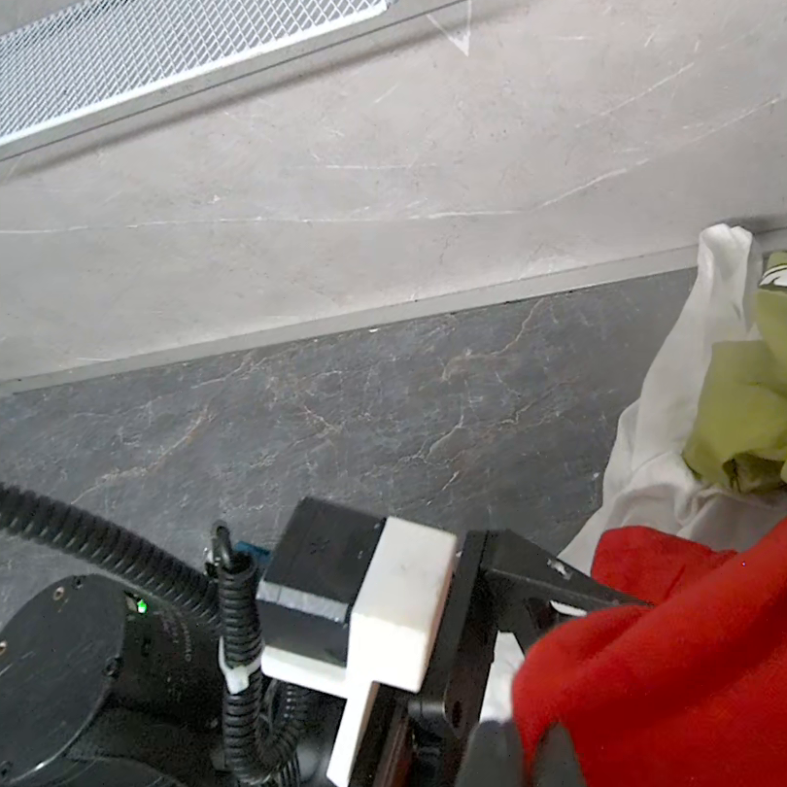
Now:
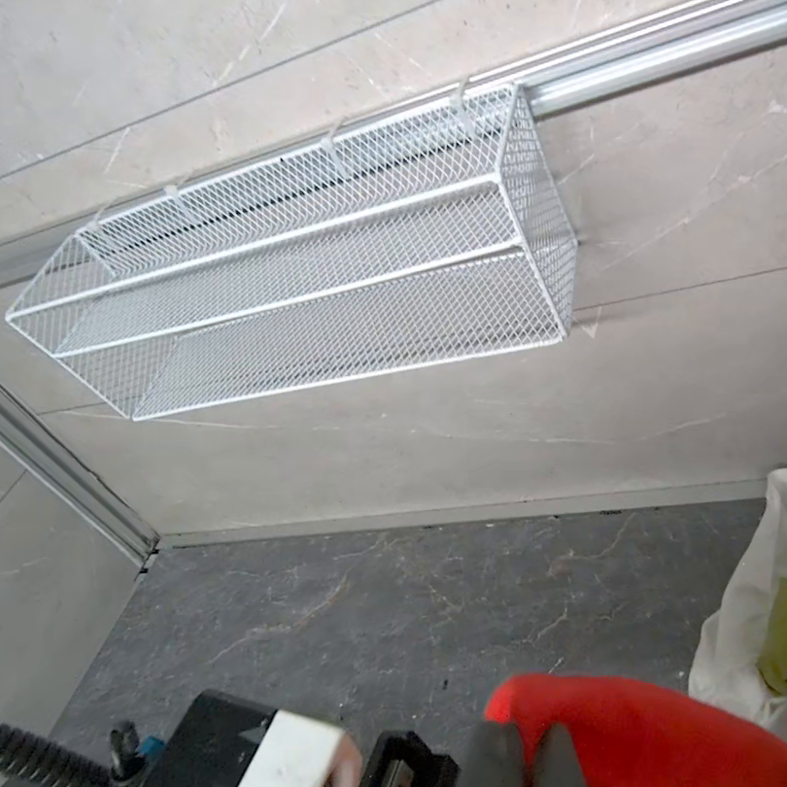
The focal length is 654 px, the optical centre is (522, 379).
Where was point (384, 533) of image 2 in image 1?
[250, 353]
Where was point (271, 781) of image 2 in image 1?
moved
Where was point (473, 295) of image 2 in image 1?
out of view
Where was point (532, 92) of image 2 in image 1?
out of view
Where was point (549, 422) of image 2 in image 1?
[427, 190]
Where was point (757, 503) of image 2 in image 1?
[687, 273]
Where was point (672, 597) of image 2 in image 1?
[586, 390]
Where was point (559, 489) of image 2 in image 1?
[454, 281]
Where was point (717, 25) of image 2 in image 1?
out of view
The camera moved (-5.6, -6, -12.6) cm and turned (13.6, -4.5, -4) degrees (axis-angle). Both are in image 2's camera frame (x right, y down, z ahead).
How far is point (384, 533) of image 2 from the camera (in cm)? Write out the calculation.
Same point in image 1: (250, 353)
Lens distortion: small, but non-square pixels can throw off triangulation
Depth ≈ 79.3 cm
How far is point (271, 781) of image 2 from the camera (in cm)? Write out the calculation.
Same point in image 1: it moved, so can't triangulate
Depth ≈ 17.0 cm
